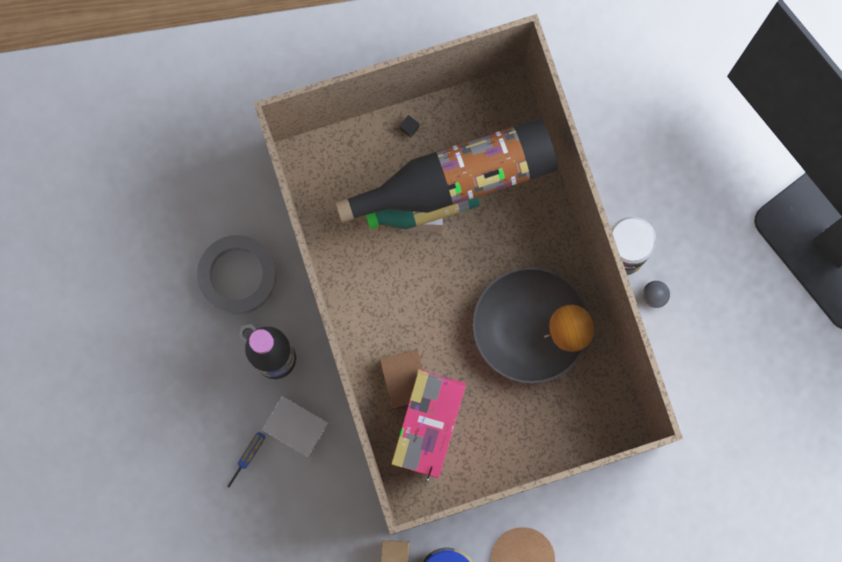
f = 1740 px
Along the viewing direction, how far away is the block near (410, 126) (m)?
2.52
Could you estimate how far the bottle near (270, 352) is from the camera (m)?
2.30
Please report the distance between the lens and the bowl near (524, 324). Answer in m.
2.49
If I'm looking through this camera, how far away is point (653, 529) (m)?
2.46
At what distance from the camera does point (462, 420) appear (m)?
2.48
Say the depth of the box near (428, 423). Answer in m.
2.37
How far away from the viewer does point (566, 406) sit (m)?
2.48
